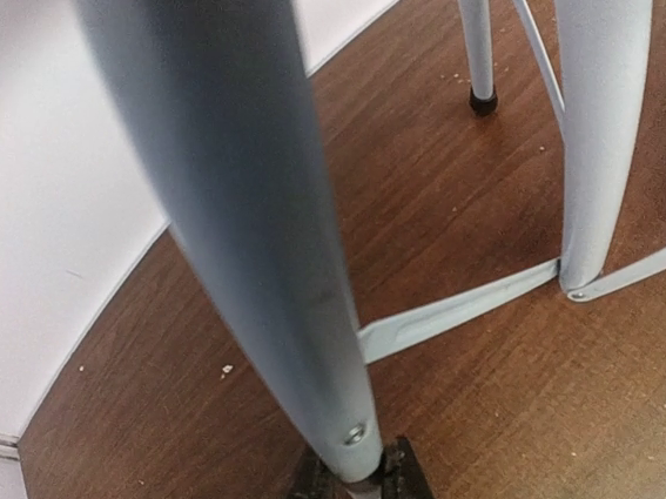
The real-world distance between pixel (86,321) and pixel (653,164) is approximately 52.6 cm.
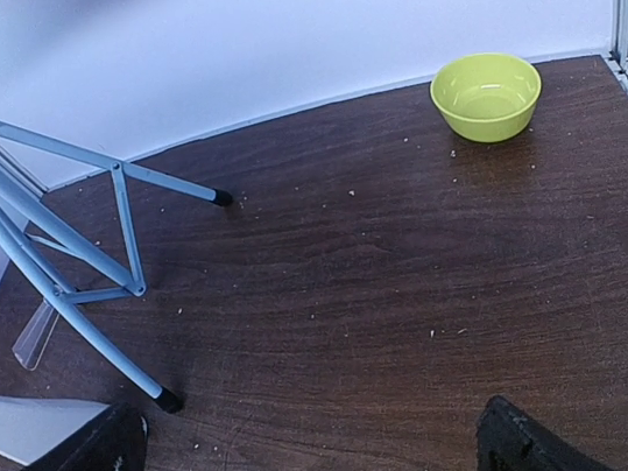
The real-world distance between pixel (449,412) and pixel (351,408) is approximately 7.5 cm.
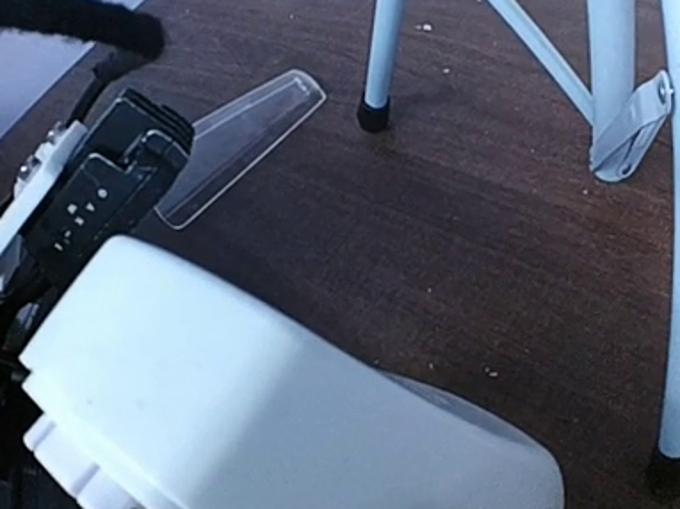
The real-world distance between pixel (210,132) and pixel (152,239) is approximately 8.6 cm.
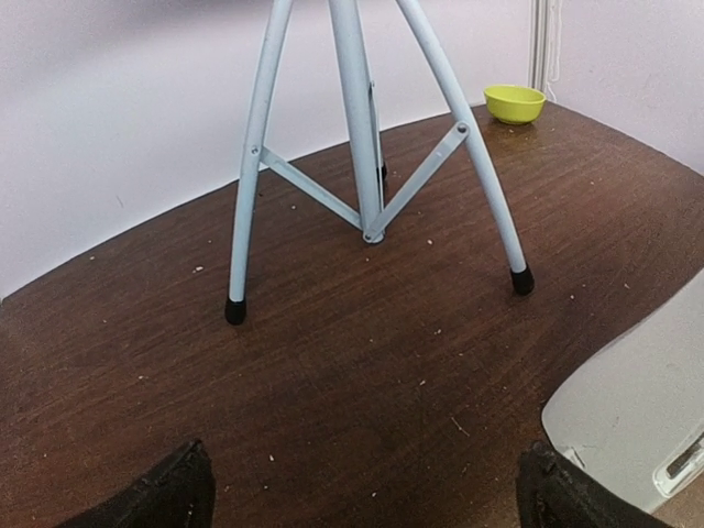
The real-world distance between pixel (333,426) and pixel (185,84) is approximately 47.5 cm.
